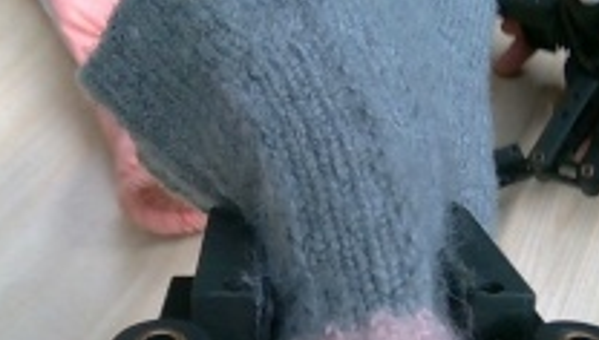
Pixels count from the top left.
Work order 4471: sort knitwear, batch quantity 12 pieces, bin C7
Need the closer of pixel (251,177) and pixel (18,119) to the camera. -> Pixel (251,177).
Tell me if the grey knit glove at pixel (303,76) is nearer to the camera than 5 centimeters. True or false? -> False.
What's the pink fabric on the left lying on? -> A pale wood-look surface
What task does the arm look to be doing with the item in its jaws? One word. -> Grasping
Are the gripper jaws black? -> Yes, they're black
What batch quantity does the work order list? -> 12 pieces
